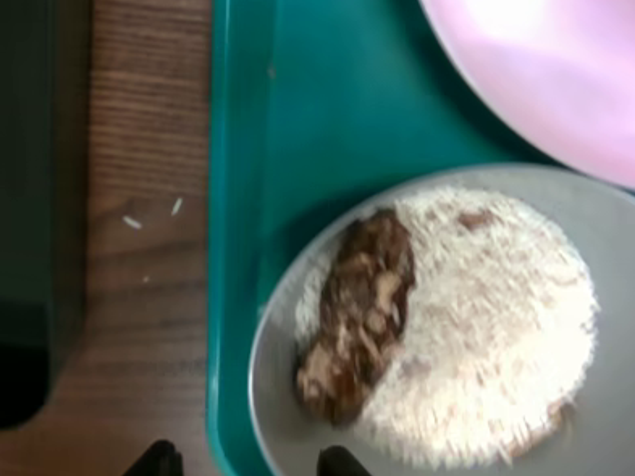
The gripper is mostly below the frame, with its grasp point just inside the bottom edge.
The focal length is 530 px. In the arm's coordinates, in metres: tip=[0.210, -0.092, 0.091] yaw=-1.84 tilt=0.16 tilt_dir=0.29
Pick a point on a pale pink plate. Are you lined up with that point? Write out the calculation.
Pale pink plate: at (618, 73)
Where the gripper would land: (267, 334)
Error right in the image ≈ 0.090 m
Error up in the image ≈ 0.073 m
Image right, in the arm's axes = (cos(yaw), sin(yaw)) = (cos(-1.84), sin(-1.84)) = (-0.266, -0.964)
Image up, in the arm's axes = (-sin(yaw), cos(yaw)) = (0.964, -0.266)
Move = error right · image right + error up · image up = 0.090 · (-0.266, -0.964) + 0.073 · (0.964, -0.266) = (0.046, -0.106) m
Target = tip + move = (0.210, -0.092) + (0.046, -0.106) = (0.256, -0.198) m
Length of the move = √(0.046² + (-0.106)²) = 0.116 m
Lined up (within 0.02 m)? 0.116 ≥ 0.02, so no
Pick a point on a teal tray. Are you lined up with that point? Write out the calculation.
Teal tray: at (349, 113)
Where the gripper would land: (267, 334)
Error right in the image ≈ 0.023 m
Error up in the image ≈ 0.061 m
Image right, in the arm's axes = (cos(yaw), sin(yaw)) = (cos(-1.84), sin(-1.84)) = (-0.266, -0.964)
Image up, in the arm's axes = (-sin(yaw), cos(yaw)) = (0.964, -0.266)
Move = error right · image right + error up · image up = 0.023 · (-0.266, -0.964) + 0.061 · (0.964, -0.266) = (0.053, -0.038) m
Target = tip + move = (0.210, -0.092) + (0.053, -0.038) = (0.263, -0.130) m
Length of the move = √(0.053² + (-0.038)²) = 0.065 m
Lined up (within 0.02 m)? 0.065 ≥ 0.02, so no
